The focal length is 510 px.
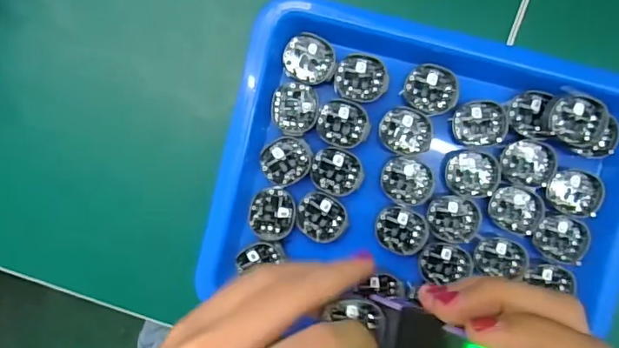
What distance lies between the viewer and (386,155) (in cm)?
27.7

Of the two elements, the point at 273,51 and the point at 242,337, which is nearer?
the point at 242,337

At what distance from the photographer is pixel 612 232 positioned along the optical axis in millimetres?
266

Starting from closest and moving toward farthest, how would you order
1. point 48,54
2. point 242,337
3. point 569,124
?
point 242,337, point 569,124, point 48,54

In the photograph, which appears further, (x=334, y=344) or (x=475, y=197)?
(x=475, y=197)

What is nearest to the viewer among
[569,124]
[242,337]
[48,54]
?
[242,337]

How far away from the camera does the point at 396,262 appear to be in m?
0.281

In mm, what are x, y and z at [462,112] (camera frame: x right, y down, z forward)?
(82, -33, 274)

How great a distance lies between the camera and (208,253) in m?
0.269

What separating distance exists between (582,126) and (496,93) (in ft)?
0.147

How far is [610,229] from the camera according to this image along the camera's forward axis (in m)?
0.267

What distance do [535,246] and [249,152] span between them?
165 millimetres

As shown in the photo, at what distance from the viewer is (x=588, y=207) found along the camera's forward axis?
27.6 centimetres

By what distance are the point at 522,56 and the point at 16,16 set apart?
0.279 m

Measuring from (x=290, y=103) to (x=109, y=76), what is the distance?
108mm

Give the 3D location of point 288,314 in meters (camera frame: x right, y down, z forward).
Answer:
(-0.008, 0.055, 0.201)

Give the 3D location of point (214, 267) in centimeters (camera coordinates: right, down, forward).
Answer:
(-5.0, 4.9, 26.8)

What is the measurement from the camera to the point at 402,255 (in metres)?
0.281

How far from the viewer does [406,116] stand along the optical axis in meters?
0.274

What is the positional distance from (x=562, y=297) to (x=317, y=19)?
172mm

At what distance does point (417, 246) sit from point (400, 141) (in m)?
0.058

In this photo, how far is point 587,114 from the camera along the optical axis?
0.260 m

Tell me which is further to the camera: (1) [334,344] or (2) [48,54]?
(2) [48,54]
